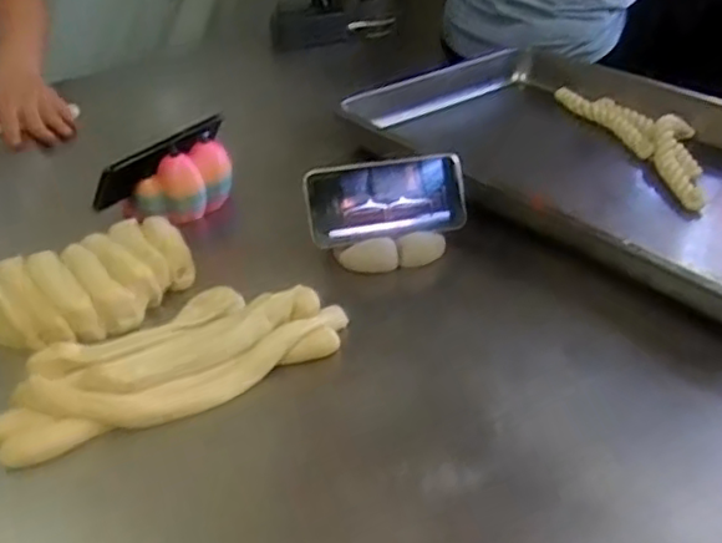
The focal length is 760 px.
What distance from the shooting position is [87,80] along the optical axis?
172.1cm

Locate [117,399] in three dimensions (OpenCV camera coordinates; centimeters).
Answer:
(-17.6, 9.2, 54.7)

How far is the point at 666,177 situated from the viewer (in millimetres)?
869

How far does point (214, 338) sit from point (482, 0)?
3.593 ft

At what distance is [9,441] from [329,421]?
0.224 m

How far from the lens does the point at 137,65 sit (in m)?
1.786

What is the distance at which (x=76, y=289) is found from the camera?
2.097 feet

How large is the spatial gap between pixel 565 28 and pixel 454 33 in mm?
227

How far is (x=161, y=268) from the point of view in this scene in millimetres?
683

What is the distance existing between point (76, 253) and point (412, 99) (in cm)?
52.5

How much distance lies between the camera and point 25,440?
1.738 ft

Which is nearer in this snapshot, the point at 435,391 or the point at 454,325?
the point at 435,391

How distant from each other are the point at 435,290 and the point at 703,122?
533 millimetres

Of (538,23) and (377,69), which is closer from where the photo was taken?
(538,23)

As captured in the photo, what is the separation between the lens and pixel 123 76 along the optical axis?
1.777 m

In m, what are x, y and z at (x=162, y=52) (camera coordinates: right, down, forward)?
(-0.478, -0.526, 1.819)

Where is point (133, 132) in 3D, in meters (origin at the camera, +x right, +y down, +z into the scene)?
(-0.548, -0.335, 1.825)

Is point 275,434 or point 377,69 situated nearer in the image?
point 275,434

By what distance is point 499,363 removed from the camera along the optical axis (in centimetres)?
61.0

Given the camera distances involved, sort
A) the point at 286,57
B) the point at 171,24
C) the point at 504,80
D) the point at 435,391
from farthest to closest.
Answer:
the point at 171,24, the point at 286,57, the point at 504,80, the point at 435,391

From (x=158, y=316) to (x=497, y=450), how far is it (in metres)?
0.332

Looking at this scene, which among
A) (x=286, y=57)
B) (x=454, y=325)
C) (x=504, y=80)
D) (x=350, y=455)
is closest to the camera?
(x=350, y=455)

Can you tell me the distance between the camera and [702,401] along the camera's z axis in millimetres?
605
